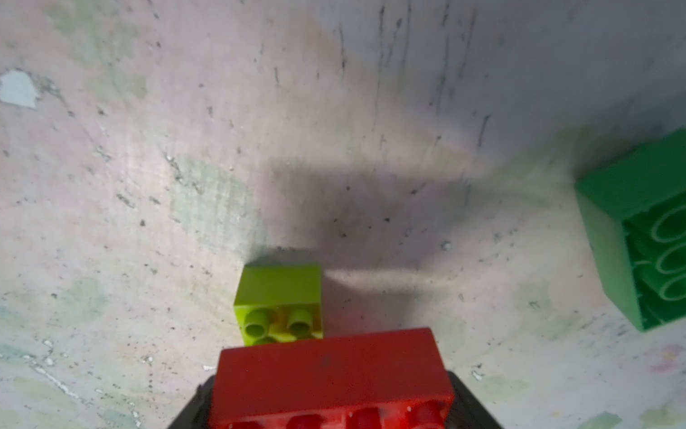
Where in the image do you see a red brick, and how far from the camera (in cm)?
[331, 381], 7.9 cm

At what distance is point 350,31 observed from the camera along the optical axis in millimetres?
82

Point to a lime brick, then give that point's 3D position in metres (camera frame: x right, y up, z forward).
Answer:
[277, 293], at (-0.025, -0.027, 0.113)

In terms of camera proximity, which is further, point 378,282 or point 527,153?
point 378,282

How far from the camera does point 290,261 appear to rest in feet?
0.407

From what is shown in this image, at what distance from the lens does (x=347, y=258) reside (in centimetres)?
12.6

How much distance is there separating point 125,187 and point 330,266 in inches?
3.17

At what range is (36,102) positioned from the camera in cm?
8.4

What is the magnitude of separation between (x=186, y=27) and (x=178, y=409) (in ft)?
0.658

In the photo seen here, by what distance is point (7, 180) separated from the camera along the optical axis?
96 millimetres

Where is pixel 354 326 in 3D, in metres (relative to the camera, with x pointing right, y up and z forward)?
(0.005, -0.050, 0.149)

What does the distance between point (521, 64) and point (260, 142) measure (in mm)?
80

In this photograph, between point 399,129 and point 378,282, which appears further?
point 378,282

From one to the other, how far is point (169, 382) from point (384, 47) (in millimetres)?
191

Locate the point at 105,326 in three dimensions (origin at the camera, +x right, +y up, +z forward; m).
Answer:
(-0.113, -0.050, 0.139)

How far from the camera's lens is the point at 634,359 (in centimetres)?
18.0

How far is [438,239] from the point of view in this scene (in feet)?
0.404

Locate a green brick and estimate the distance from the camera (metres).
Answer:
(659,221), 0.096 metres

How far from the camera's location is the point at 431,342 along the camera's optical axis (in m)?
0.088

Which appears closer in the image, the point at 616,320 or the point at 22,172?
the point at 22,172
